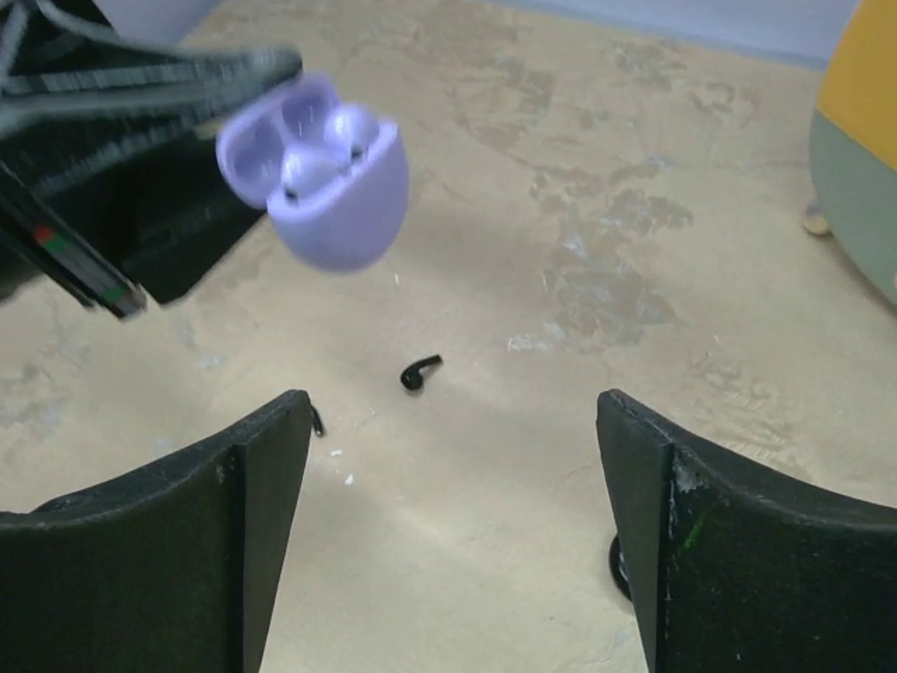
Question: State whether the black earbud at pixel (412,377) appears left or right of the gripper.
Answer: Left.

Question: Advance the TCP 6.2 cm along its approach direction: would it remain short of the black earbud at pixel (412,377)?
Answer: Yes.

